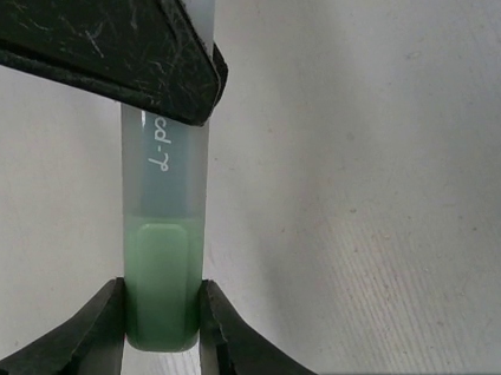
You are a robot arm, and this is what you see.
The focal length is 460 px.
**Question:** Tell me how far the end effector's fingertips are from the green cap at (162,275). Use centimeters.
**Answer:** 1.8

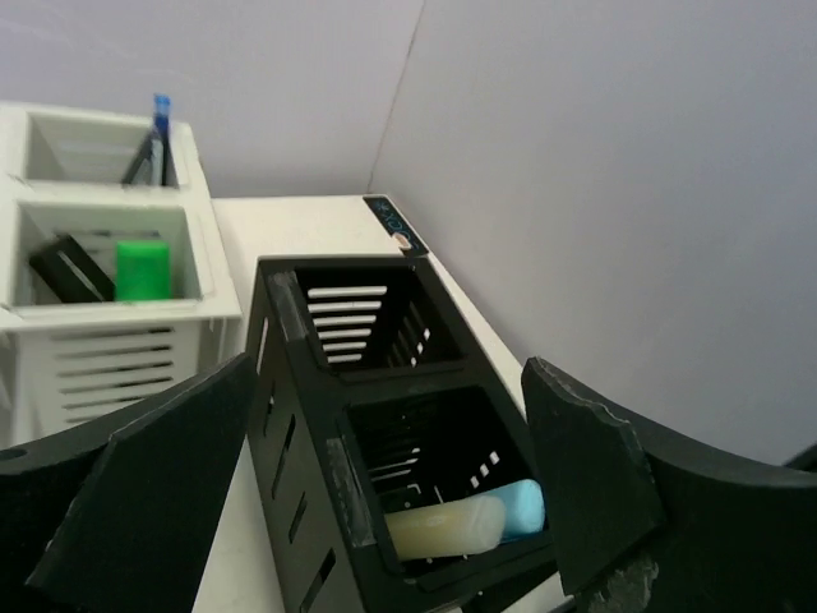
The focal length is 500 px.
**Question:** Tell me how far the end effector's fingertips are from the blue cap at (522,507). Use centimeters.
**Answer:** 9.9

